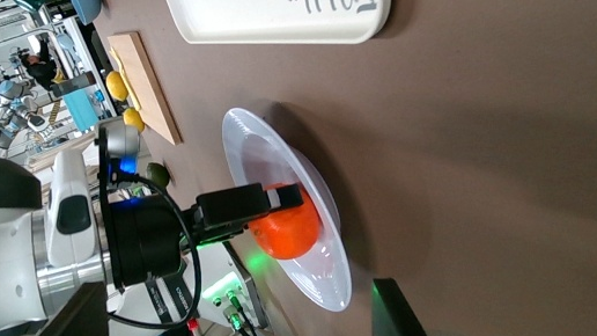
Prompt: Looking down the gripper's axis, how far ahead of the tips is the orange located at (x=290, y=224) in mm? Tell me briefly.
Response: The orange located at (x=290, y=224): 243 mm.

Prompt: right of the claw: the orange located at (x=290, y=224)? Return a boolean.
Response: True

Prompt: How far forward must the end effector still travel before its fingertips come level with the plate located at (x=244, y=138) in mm? Tell me briefly.
Response: 300 mm forward.

